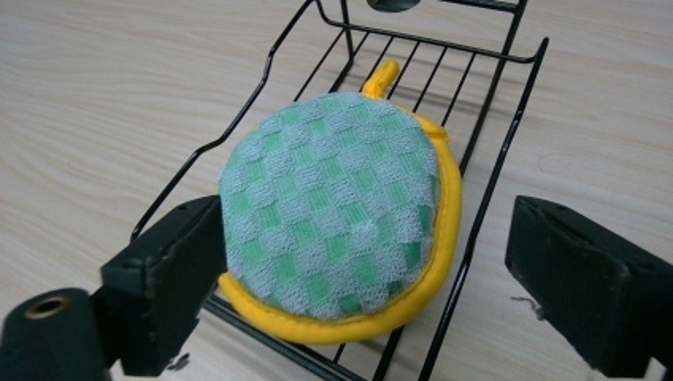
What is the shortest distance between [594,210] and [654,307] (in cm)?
15.3

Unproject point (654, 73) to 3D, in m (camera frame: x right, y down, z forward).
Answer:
(0.202, -0.074, 0.217)

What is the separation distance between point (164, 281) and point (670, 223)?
0.233 metres

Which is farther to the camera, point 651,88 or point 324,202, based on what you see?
point 651,88

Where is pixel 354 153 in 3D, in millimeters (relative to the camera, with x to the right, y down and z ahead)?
(8, -16, 154)

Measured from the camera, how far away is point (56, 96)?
318mm

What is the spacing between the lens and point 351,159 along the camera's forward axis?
0.501 ft

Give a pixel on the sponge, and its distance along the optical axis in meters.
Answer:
(334,215), 0.142 meters

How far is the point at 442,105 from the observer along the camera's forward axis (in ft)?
0.772

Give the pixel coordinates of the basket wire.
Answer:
(502, 159)

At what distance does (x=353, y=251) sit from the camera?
0.134 meters

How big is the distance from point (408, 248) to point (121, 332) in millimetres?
94

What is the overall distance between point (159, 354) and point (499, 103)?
0.766 ft

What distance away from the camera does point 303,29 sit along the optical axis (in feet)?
0.980

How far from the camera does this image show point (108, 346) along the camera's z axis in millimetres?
62

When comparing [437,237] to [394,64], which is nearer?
[437,237]

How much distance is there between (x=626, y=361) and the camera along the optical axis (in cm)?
6.2

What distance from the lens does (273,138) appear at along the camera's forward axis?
0.545 ft

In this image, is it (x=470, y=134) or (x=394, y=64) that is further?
(x=470, y=134)
